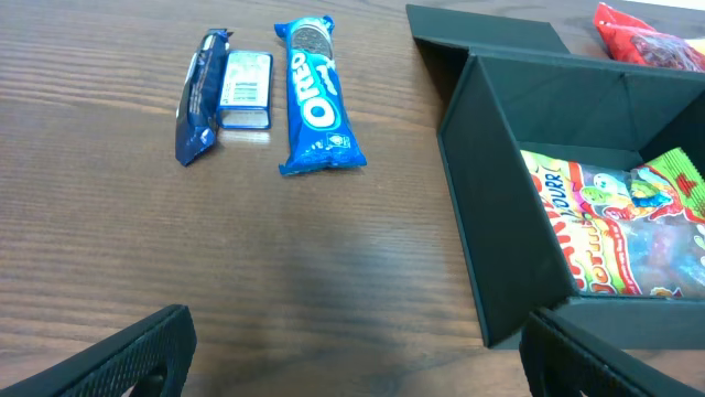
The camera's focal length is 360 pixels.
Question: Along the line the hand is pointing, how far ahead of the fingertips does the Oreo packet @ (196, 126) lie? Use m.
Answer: approx. 0.170 m

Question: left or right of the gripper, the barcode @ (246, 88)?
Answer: left

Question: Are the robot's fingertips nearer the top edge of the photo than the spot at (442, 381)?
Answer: yes

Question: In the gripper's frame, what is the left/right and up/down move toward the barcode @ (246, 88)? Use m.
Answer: left 0.086 m; up 0.026 m

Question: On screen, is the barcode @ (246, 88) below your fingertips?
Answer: no

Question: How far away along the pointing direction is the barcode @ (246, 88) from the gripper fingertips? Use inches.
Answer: approx. 8.7 in

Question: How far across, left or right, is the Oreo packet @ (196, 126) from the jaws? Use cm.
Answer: left 10.8 cm

